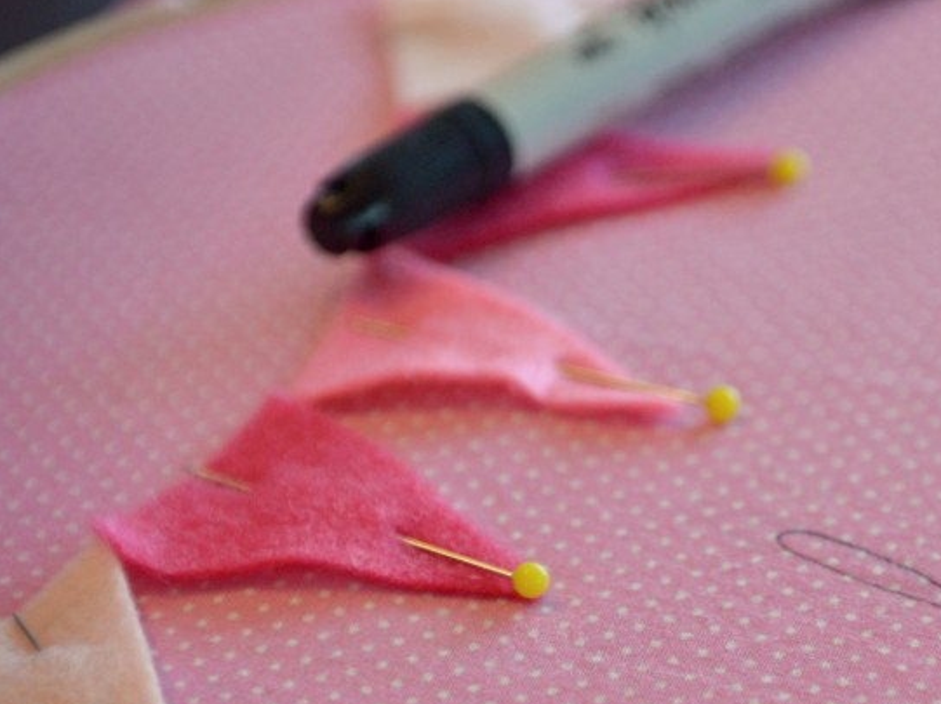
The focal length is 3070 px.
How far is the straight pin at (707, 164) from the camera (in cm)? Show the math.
Edges: (611, 161), (808, 170)
True span ≈ 2.6 cm
Span in pixels = √((808 − 611)² + (170 − 161)²) = 197 px
Distance from the camera = focal length × true span ÷ span in pixels = 3070 × 2.6 ÷ 197 = 40.5 cm
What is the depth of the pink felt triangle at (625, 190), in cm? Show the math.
Edges: (404, 245), (804, 156)
True span ≈ 5.3 cm
Span in pixels = √((804 − 404)² + (245 − 156)²) = 410 px
Distance from the camera = focal length × true span ÷ span in pixels = 3070 × 5.3 ÷ 410 = 39.7 cm
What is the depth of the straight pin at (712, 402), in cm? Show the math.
Edges: (562, 375), (741, 404)
True span ≈ 2.1 cm
Span in pixels = √((741 − 562)² + (404 − 375)²) = 181 px
Distance from the camera = focal length × true span ÷ span in pixels = 3070 × 2.1 ÷ 181 = 35.6 cm
